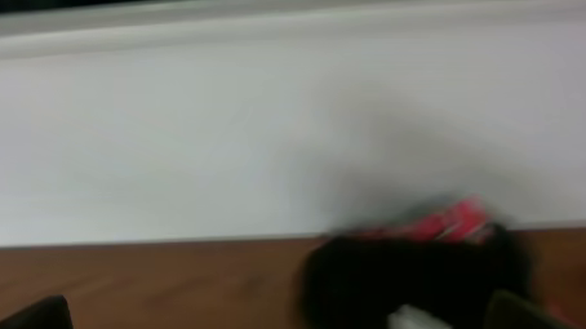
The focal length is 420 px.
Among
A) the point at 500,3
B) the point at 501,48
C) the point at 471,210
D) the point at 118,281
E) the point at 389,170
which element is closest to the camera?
the point at 500,3

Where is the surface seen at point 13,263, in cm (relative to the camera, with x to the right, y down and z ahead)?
(-46.7, 16.6, 67.2)

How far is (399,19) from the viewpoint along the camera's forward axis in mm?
414

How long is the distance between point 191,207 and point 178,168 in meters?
0.084

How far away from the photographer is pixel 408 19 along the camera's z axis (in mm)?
414

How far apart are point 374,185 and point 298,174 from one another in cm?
10.8

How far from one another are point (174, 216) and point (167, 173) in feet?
0.316

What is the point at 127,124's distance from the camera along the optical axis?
0.498 meters

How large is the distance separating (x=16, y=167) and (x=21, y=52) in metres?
0.192

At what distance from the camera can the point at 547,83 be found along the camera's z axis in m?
0.469

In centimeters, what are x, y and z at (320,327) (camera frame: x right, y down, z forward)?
(2.9, 17.0, 43.4)

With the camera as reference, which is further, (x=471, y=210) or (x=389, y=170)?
(x=389, y=170)

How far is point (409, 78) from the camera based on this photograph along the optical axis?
1.512 ft

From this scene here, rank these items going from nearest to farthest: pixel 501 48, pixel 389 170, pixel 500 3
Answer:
pixel 500 3, pixel 501 48, pixel 389 170

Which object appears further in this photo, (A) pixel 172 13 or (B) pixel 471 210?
(B) pixel 471 210

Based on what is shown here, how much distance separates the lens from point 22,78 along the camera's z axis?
44.8 centimetres

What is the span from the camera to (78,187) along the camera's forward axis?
580 mm

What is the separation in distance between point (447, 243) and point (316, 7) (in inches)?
11.82

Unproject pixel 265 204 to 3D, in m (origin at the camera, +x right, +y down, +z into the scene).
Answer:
(-0.041, 0.059, 0.612)

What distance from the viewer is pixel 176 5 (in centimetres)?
42.4

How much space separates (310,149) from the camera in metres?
0.532

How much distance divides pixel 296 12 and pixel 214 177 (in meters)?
0.255
